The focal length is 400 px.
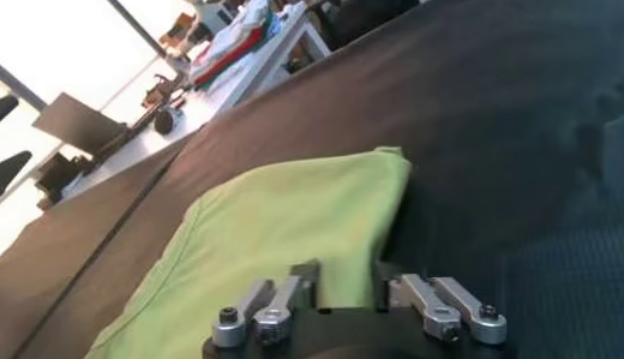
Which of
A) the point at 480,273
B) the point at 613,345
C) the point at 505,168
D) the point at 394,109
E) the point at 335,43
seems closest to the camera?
the point at 613,345

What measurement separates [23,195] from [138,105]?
138.8 cm

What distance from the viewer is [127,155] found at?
1.239 metres

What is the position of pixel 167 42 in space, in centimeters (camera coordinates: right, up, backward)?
(-149.4, 141.6, -412.3)

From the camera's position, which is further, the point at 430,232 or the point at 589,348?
the point at 430,232

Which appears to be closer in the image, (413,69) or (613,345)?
(613,345)

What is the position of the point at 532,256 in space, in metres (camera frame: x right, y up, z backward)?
(0.104, -0.036, -0.183)

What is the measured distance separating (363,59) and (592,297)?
0.393 m

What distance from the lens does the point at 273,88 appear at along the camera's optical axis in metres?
0.660

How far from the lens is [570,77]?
243mm

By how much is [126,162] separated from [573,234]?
1198mm

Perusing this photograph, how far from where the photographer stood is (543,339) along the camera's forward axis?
15.6 centimetres

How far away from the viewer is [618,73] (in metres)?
0.220

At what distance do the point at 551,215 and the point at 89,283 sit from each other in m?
0.604

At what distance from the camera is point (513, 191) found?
21.4 centimetres

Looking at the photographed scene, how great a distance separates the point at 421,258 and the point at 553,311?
75 millimetres

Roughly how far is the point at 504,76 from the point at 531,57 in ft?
0.073

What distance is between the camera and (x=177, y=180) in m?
0.661

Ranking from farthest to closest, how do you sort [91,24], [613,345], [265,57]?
1. [91,24]
2. [265,57]
3. [613,345]

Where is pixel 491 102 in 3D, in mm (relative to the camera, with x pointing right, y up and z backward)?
(128, 55, -277)

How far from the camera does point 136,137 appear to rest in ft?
4.520

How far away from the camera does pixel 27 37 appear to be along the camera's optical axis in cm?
332.1
